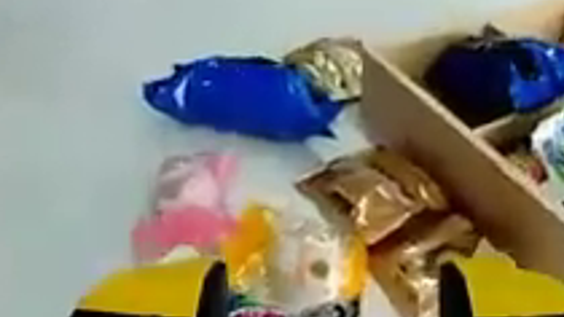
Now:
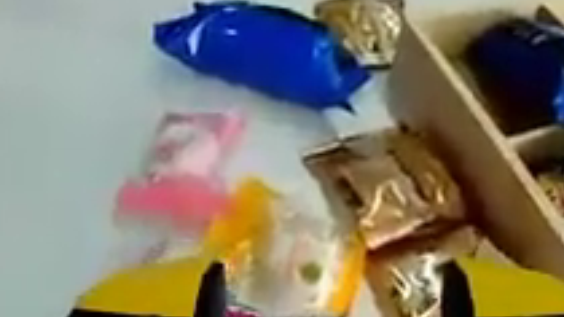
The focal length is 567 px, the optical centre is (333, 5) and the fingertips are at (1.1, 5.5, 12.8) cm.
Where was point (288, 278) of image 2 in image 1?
[300, 278]
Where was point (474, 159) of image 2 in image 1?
[449, 161]
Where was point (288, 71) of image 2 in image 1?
[269, 108]
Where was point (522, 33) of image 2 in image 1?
[472, 46]
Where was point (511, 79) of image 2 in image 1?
[470, 84]
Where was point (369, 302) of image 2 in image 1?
[376, 289]
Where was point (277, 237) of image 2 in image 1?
[283, 245]
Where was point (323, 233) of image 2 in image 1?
[324, 235]
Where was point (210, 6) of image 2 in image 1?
[190, 65]
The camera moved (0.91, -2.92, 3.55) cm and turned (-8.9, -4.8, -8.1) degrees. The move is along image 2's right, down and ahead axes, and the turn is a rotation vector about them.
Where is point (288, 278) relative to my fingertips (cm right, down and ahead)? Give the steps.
Match in image 1: (300, 278)
Lens distortion: noticeable, but triangulation still works here
Without the rotation = (300, 278) rotated by (8.9, 4.8, 8.1) degrees = (318, 172)
Shift in y = 172 − 278 = -106 px
Pixels from centre = 172 − 5 = 167 px
Depth = (focal length × move down − pixels from centre × move ahead) ÷ shift = (567 × (-2.92) − 167 × 3.55) ÷ (-106) = (-1655.64 − 592.85) ÷ (-106) = -2248.49 ÷ (-106) = 21.2 cm
Right of the camera ≈ -1.8 cm
Down from the camera ≈ 11.1 cm
From the fingertips = (right, down, depth) − fingertips = (-1.8, 11.1, 21.2) − (1.1, 5.5, 12.8) = (-2.9, 5.6, 8.4) cm
Between the fingers? no
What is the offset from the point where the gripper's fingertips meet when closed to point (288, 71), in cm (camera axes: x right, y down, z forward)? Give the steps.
Match in image 1: (269, 108)
Lens distortion: small
Without the rotation = (269, 108) rotated by (8.9, 4.8, 8.1) degrees = (310, 12)
Shift in y = 12 − 71 = -59 px
Pixels from centre = 12 − 5 = 7 px
Depth = (focal length × move down − pixels from centre × move ahead) ÷ shift = (567 × (-2.92) − 7 × 3.55) ÷ (-59) = (-1655.64 − 24.85) ÷ (-59) = -1680.49 ÷ (-59) = 28.5 cm
Right of the camera = (x − centre x) × depth ÷ focal length = (288 − 333) × 28.5 ÷ 567 = -2.3 cm
Down from the camera = (y − centre y) × depth ÷ focal length = (71 − 5) × 28.5 ÷ 567 = 3.3 cm
From the fingertips = (right, down, depth) − fingertips = (-2.3, 3.3, 28.5) − (1.1, 5.5, 12.8) = (-3.4, -2.2, 15.7) cm
Between the fingers? no
